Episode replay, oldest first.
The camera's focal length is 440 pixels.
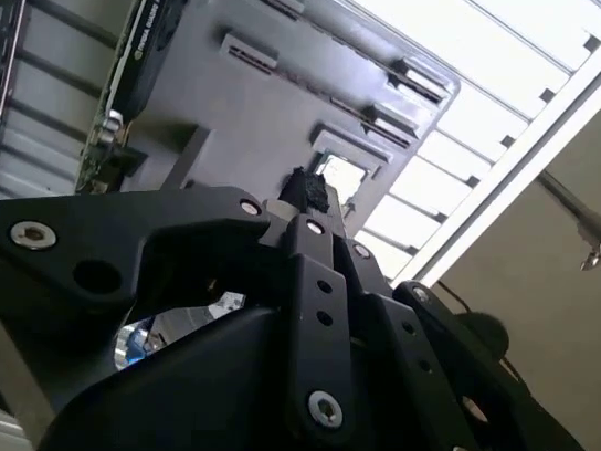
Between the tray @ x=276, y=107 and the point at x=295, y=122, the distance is 0.7 inches.
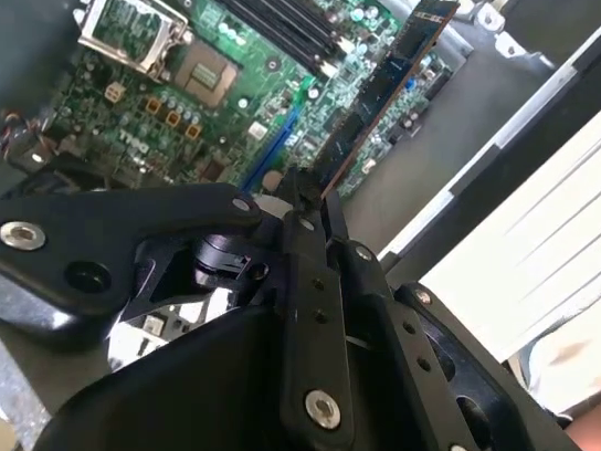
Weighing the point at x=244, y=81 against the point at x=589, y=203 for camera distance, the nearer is the point at x=244, y=81.
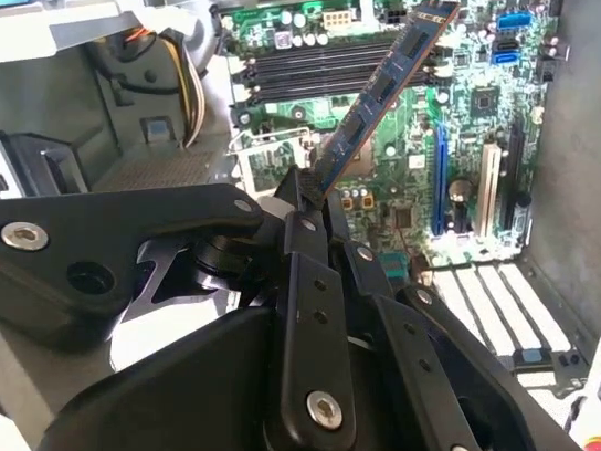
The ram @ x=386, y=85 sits 5.6 inches from the camera.
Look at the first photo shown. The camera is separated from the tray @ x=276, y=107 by 12.1 inches.
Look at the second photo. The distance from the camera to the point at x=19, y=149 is 12.6 inches.
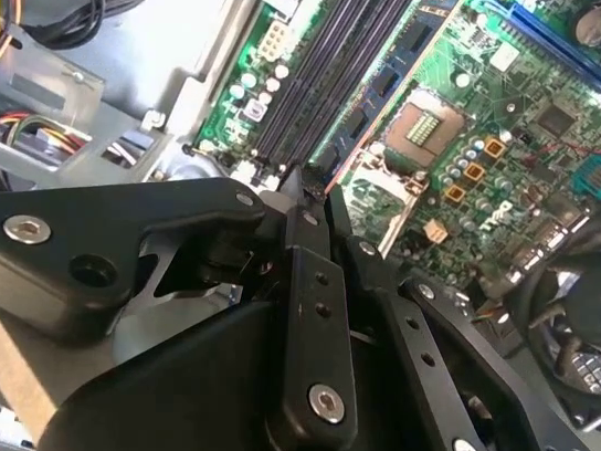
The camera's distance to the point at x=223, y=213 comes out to 4.0 inches.
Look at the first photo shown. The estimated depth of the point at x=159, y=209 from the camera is 3.5 inches.
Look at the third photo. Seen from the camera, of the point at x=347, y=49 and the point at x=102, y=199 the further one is the point at x=347, y=49.
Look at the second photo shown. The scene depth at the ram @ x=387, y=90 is 5.6 inches.
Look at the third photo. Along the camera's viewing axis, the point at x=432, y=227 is 15.7 inches out.
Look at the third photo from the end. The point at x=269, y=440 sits 2.5 inches from the camera.
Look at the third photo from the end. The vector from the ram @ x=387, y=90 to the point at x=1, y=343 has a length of 4.9 inches.
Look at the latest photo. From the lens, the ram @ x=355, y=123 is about 6.3 inches away.
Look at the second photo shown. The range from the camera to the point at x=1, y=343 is 2.5 inches.
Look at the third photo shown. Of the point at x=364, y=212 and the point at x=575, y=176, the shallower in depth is the point at x=575, y=176.
